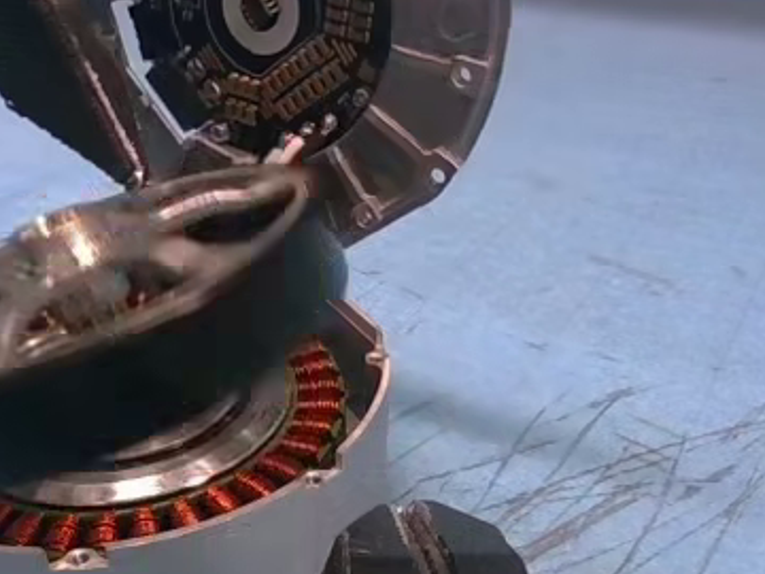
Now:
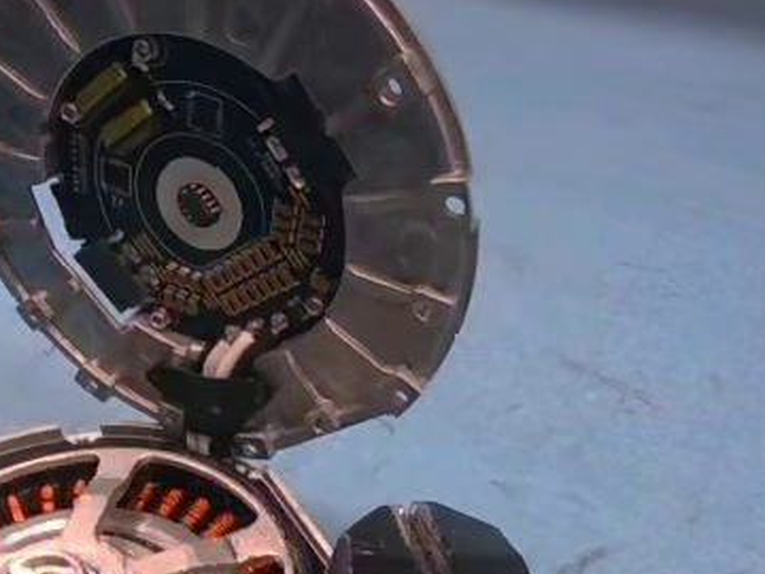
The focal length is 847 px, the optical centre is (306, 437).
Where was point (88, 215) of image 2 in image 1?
[160, 33]
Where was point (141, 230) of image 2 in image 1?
[207, 43]
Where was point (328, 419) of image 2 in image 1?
[371, 214]
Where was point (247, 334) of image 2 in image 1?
[299, 139]
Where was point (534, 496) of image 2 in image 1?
[563, 351]
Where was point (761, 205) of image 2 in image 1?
out of view
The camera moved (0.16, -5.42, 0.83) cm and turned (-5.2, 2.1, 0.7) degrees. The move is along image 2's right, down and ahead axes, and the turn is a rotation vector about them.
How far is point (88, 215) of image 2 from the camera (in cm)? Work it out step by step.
Match in image 1: (160, 33)
Lens distortion: small
With the camera's turn undone = (160, 33) rotated by (5.2, -2.1, -0.7) degrees = (114, -67)
Shift in y = -67 - 215 = -282 px
Pixels from centre = -67 - 437 = -504 px
Depth = (focal length · move down - pixels from centre · move ahead) / shift = (847 · (-5.42) - (-504) · 0.83) / (-282) = (-4590.74 - (-418.32)) / (-282) = -4172.42 / (-282) = 14.8 cm
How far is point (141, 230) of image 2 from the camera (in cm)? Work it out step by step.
Match in image 1: (207, 43)
Lens distortion: small
With the camera's turn undone = (207, 43) rotated by (5.2, -2.1, -0.7) degrees = (164, -56)
Shift in y = -56 - 230 = -286 px
Pixels from centre = -56 - 437 = -493 px
Depth = (focal length · move down - pixels from centre · move ahead) / shift = (847 · (-5.42) - (-493) · 0.83) / (-286) = (-4590.74 - (-409.19)) / (-286) = -4181.55 / (-286) = 14.6 cm
